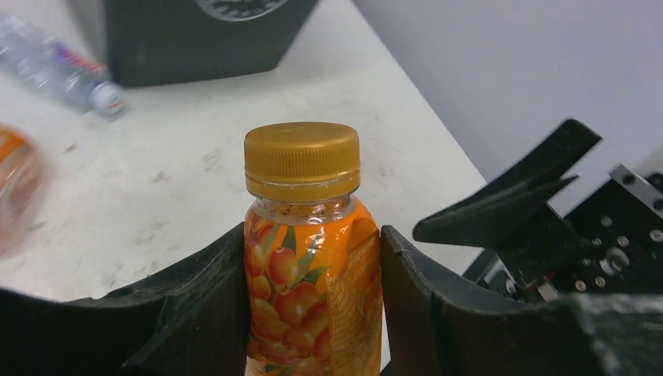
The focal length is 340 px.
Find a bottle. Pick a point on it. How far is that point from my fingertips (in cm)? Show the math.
Where the fingertips would meet: pixel (317, 230), depth ~ 14.9 cm
Bottle: pixel (311, 233), depth ~ 10.5 cm
Forward = object depth - fingertip depth = 10.5 - 14.9 = -4.4 cm
Right of the fingertips ~ 0.0 cm
Down from the fingertips ~ -0.4 cm
Total distance = sqrt(forward**2 + right**2 + down**2) = sqrt((-4.4)**2 + 0.0**2 + (-0.4)**2) = 4.4 cm
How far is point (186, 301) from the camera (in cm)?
7.3
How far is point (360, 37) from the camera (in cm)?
74.8
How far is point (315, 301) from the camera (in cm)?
10.3
